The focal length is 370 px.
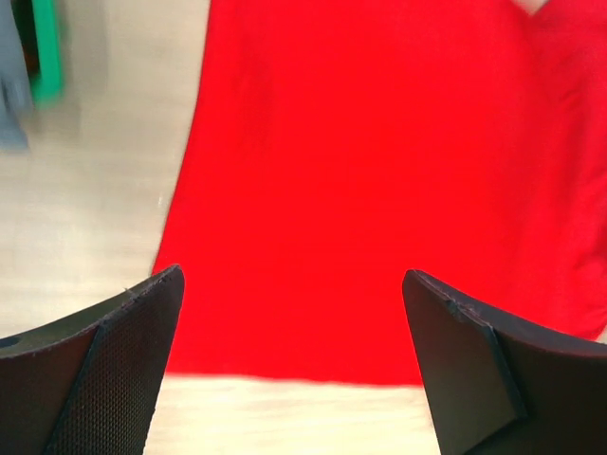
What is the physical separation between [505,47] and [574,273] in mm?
304

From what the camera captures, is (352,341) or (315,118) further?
(352,341)

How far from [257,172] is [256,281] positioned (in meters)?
0.106

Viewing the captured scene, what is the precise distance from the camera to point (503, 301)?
46.3 cm

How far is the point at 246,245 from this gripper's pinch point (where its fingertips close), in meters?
0.220

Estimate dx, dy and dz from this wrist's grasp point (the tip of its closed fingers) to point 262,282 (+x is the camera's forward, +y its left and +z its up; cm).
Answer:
(22.2, 3.9, -3.5)

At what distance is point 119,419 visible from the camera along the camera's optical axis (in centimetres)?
9.5

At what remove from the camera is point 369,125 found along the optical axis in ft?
1.259

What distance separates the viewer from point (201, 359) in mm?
363

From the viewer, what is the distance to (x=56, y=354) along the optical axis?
0.230 feet

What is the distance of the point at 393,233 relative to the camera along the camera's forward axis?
1.335ft

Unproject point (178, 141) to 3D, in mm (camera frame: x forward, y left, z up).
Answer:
(335, 113, 79)

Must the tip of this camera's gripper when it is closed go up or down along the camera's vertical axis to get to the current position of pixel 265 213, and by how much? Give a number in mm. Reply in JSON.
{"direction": "up", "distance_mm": 34}

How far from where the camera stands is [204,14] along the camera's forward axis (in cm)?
32.8

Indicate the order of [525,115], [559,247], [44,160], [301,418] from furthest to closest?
[559,247] → [525,115] → [301,418] → [44,160]

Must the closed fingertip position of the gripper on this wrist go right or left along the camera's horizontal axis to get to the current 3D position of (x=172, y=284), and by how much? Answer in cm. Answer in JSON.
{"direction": "left", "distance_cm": 4.5}

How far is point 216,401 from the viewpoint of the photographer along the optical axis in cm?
37.4

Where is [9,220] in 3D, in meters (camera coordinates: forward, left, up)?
(0.305, 0.244, 0.008)

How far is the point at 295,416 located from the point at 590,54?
55.5 cm

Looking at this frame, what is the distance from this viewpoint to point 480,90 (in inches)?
16.37

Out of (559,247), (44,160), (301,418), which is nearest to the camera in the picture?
(44,160)

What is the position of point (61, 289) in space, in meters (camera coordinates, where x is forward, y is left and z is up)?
(0.321, 0.212, -0.052)

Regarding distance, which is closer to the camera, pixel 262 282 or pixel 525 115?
pixel 262 282

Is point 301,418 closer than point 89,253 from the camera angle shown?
No

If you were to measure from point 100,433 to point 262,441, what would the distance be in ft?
1.166

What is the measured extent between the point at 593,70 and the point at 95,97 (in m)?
0.561

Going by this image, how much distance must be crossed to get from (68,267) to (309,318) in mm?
230
